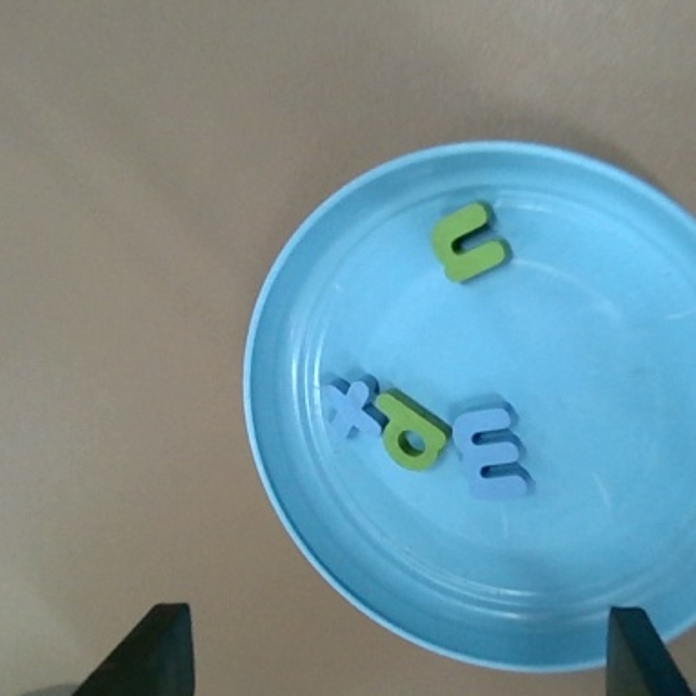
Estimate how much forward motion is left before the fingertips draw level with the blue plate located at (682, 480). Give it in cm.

9.0

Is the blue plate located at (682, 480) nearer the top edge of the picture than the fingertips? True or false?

True

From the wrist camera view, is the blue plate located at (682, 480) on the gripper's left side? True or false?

False

